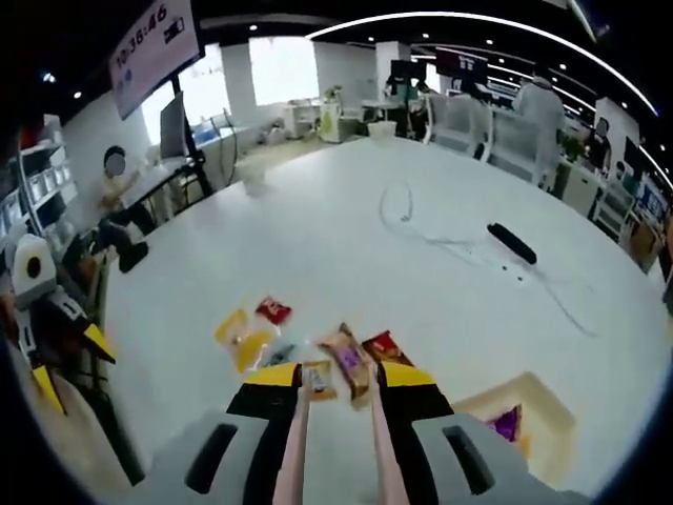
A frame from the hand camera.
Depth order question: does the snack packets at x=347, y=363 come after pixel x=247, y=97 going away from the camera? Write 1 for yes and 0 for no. 0
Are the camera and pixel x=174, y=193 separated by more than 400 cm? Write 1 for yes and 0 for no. 0
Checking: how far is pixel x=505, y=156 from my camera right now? Around 116.0 cm.
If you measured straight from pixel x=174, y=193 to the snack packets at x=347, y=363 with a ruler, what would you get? They're about 219.6 cm apart.
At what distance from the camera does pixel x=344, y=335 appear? It's about 22.5 cm away.
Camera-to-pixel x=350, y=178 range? It's roughly 53.9 cm from the lens.
